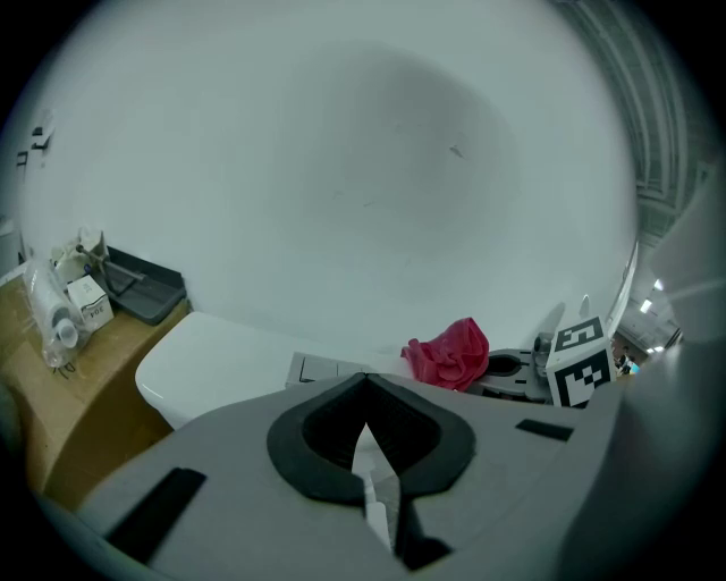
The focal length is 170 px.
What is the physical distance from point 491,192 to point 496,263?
14.8 cm

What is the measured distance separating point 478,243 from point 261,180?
382 millimetres

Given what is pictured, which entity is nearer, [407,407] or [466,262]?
[407,407]

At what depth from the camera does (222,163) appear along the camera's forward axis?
0.18 meters

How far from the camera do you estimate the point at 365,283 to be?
0.947 ft

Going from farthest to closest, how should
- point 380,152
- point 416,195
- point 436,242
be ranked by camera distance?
point 436,242 > point 416,195 > point 380,152

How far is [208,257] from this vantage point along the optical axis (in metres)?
0.23

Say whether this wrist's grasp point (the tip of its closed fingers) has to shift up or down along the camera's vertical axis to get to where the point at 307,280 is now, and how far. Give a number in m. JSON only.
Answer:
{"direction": "up", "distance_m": 0.067}

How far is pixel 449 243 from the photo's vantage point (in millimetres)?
280

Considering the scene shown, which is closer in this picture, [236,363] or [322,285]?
[236,363]

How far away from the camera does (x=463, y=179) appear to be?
0.24 meters

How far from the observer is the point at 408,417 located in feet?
0.21

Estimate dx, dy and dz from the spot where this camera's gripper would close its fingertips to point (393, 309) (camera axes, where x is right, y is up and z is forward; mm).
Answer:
(48, 16, 208)

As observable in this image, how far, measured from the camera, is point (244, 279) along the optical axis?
255mm

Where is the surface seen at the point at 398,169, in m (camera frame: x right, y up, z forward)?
(0.052, 0.178, 0.222)

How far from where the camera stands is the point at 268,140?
0.18 meters

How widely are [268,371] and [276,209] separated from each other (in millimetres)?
214

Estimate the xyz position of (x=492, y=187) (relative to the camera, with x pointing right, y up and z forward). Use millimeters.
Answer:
(240, 189, 246)

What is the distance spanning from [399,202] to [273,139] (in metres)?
0.21

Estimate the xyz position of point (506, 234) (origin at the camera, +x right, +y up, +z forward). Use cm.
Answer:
(29.8, 11.5, 28.8)

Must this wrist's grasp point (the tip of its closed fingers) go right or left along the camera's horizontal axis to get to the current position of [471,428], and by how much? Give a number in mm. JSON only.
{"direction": "right", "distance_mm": 31}

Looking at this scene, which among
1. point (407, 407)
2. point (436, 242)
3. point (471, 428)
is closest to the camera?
point (471, 428)

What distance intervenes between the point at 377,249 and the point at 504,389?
252mm

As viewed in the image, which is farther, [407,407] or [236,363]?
[236,363]

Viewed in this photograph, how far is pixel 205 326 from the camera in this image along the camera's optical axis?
0.15 metres

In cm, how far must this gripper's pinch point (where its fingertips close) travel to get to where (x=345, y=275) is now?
18.8

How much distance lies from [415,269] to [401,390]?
0.24 meters
